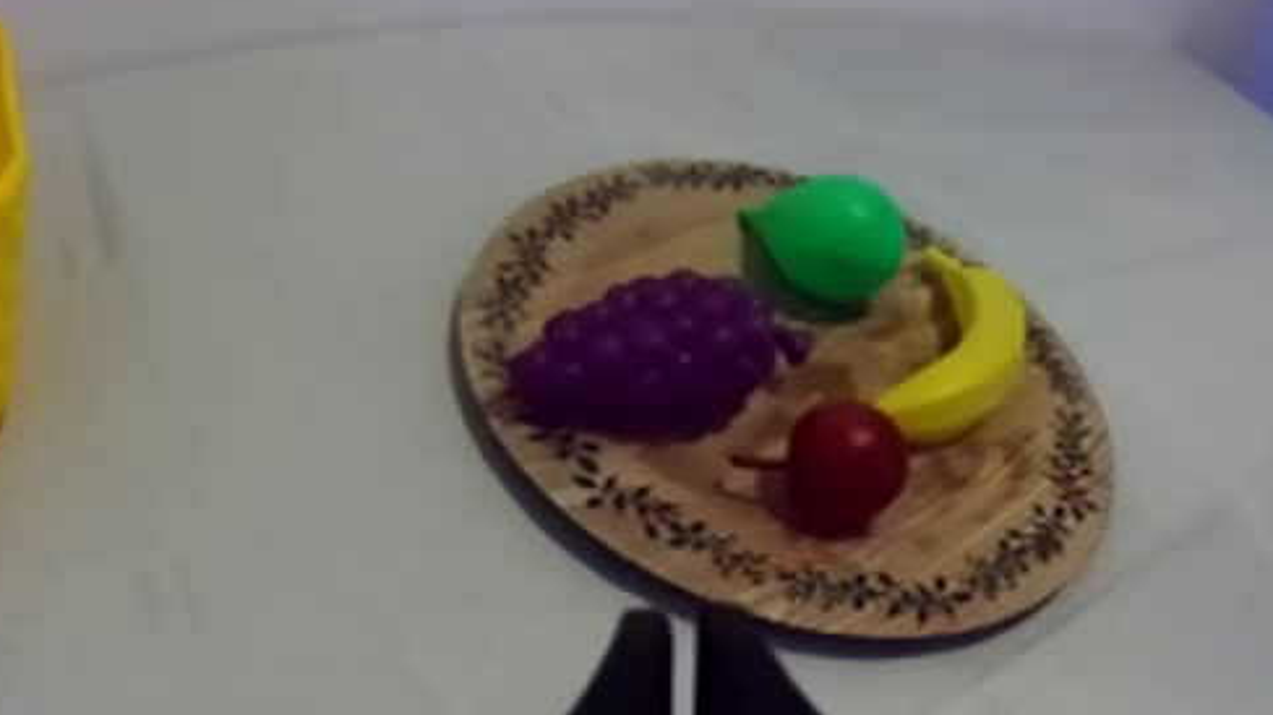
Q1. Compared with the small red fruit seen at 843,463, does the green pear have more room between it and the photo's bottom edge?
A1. yes

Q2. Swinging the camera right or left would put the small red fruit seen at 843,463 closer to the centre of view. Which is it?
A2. right

